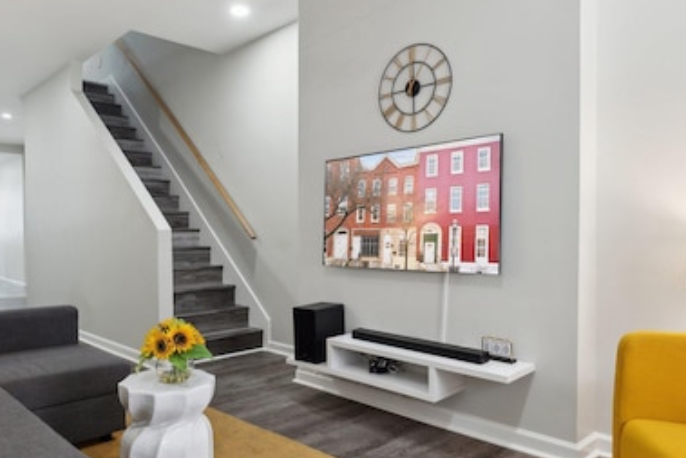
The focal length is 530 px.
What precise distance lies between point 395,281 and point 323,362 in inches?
27.8

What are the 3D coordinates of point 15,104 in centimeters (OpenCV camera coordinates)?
(-439, -166, 681)

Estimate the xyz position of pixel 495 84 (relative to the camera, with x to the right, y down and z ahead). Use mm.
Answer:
(785, -755, 2917)

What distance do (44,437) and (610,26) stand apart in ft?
10.1

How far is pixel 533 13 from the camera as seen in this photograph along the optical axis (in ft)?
9.19

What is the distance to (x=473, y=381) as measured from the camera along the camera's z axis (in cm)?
297

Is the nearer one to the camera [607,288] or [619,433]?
[619,433]

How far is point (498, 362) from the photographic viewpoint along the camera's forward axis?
9.10 feet

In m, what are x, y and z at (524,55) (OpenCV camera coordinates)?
(0.90, -0.87, 2.82)

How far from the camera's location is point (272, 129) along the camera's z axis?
4.89 meters

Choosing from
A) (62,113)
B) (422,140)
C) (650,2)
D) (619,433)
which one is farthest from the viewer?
(62,113)

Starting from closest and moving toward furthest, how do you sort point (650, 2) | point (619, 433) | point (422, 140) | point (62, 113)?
1. point (619, 433)
2. point (650, 2)
3. point (422, 140)
4. point (62, 113)

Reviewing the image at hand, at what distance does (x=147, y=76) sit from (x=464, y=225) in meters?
5.06

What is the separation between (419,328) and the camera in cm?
321

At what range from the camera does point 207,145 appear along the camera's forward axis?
5655mm

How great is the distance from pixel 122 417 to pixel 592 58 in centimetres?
306

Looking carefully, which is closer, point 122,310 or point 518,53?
point 518,53

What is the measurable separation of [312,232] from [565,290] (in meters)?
1.78

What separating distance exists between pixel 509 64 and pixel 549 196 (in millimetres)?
722

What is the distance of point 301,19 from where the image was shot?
12.9ft

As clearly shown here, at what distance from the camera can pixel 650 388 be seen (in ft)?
6.67

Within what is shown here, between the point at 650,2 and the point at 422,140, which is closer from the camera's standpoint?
the point at 650,2

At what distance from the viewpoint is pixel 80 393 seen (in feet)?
8.62
